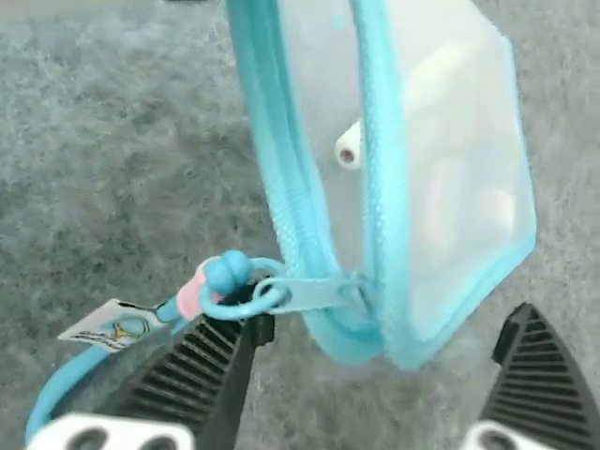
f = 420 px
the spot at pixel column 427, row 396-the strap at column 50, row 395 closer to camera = strap at column 50, row 395
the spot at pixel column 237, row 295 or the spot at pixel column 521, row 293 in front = spot at pixel column 237, row 295
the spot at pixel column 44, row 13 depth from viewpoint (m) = 0.181
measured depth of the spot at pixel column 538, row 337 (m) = 0.101
